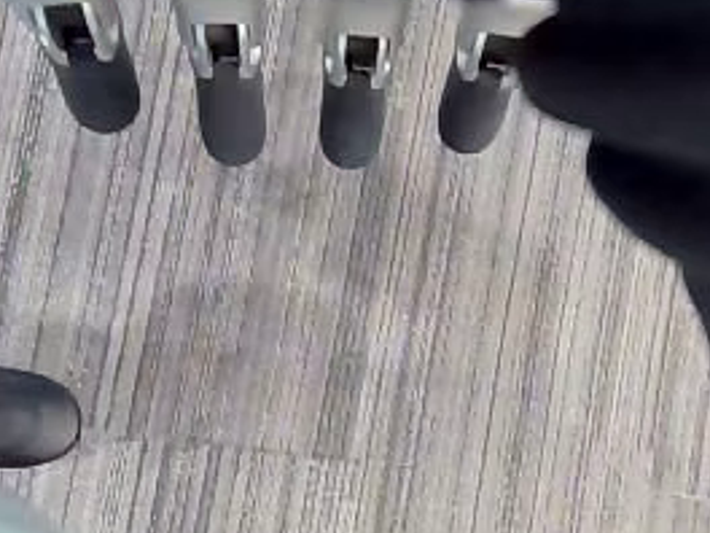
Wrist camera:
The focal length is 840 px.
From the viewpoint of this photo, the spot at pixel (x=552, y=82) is 8cm away.
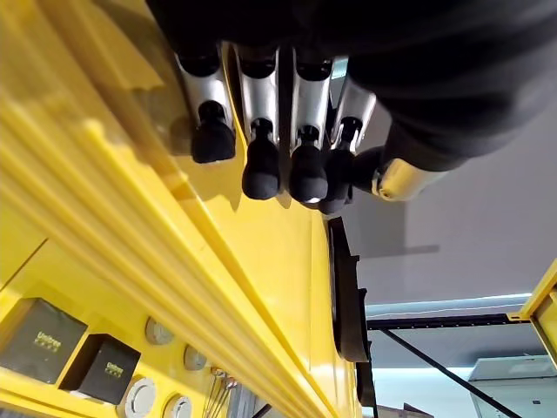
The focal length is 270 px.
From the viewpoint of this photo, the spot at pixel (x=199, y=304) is 11cm away.
